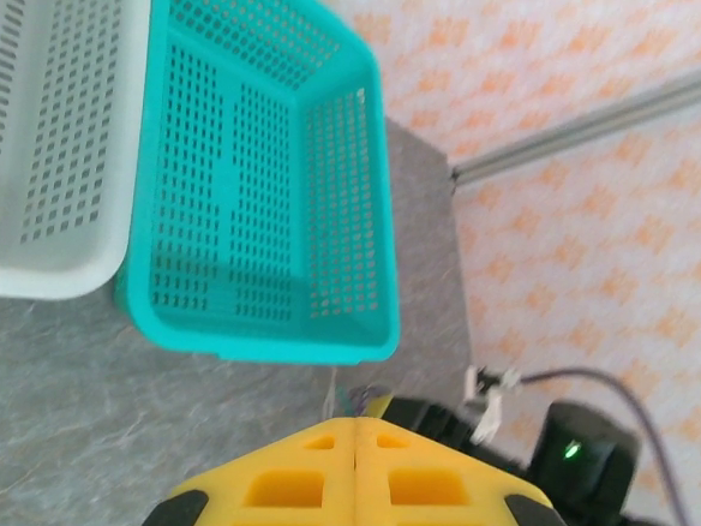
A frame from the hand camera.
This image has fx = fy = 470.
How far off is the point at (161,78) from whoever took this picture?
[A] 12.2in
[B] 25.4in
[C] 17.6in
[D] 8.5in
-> A
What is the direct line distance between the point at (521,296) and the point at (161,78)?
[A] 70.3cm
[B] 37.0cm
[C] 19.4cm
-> A
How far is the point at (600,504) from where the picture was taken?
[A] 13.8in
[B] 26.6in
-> A
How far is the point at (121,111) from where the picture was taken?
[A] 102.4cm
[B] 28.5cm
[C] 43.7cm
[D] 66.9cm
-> B
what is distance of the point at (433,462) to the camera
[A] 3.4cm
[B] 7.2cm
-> B
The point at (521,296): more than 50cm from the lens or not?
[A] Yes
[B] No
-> A
